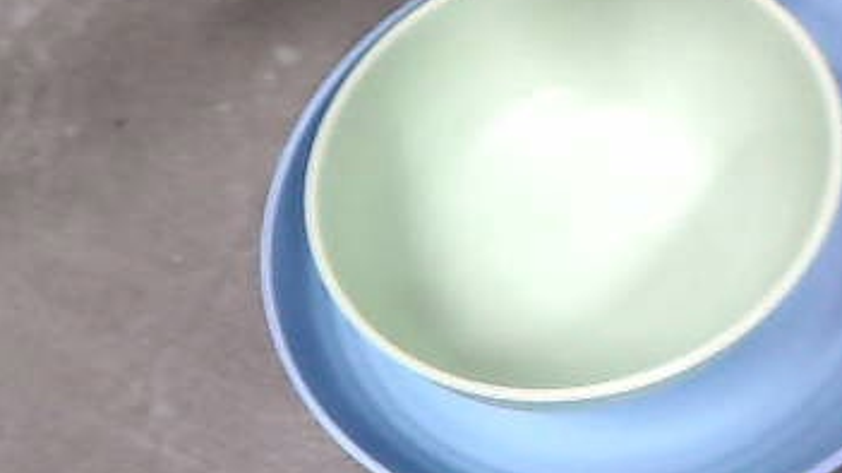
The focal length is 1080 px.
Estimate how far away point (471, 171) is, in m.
0.352
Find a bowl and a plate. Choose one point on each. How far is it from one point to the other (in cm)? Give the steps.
Bowl: pixel (576, 171), depth ≈ 34.4 cm
Plate: pixel (646, 459), depth ≈ 30.4 cm
Difference in the image plane ≈ 8.9 cm
Depth difference = 34.4 − 30.4 = 4.0 cm
Total distance = √(difference in the image plane² + depth difference²) = √(8.9² + 4.0²) = 9.8 cm
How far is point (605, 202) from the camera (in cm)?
33.8
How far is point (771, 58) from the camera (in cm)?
29.4
